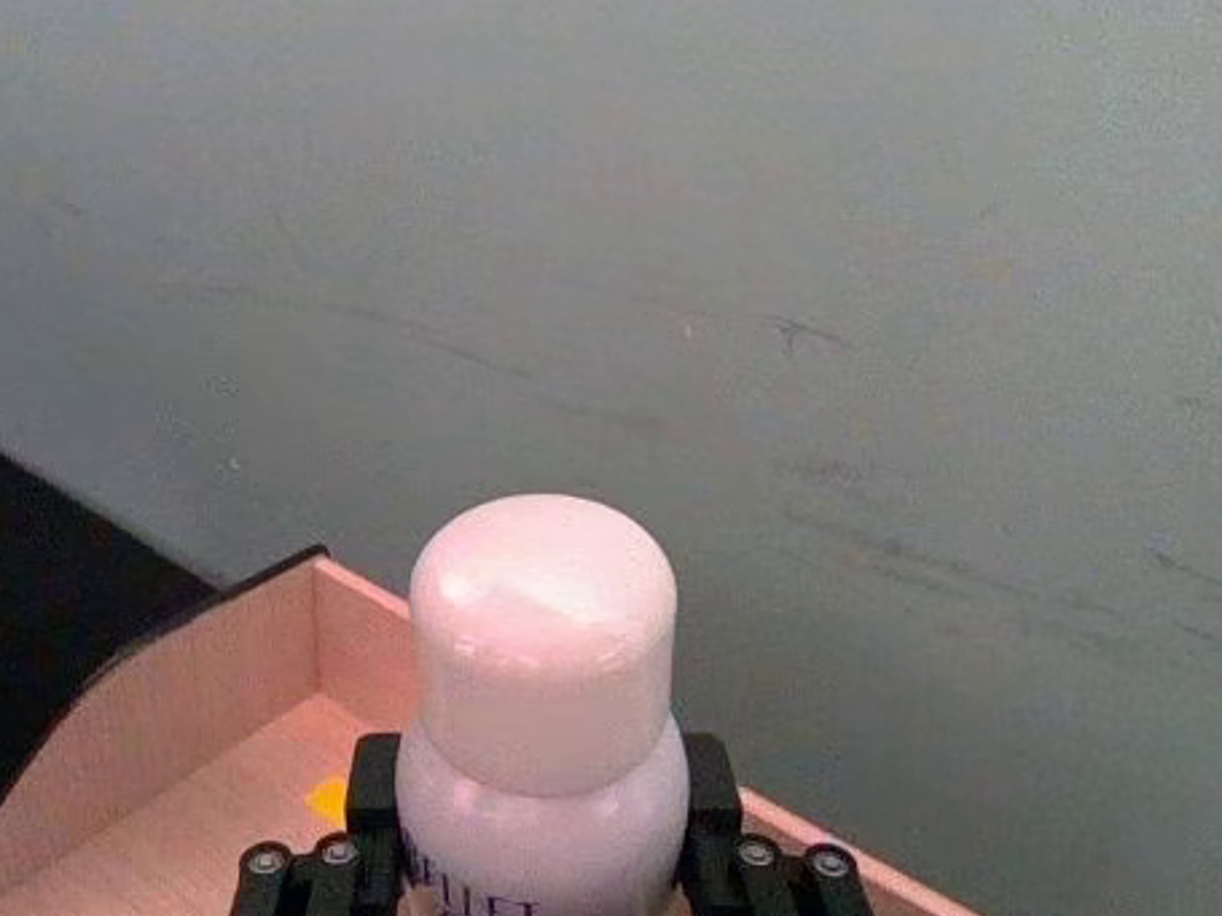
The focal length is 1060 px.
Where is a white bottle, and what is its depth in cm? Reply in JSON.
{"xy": [541, 769], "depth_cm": 12.9}
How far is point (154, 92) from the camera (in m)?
0.46
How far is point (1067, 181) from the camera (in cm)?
25.0
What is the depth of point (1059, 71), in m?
0.24
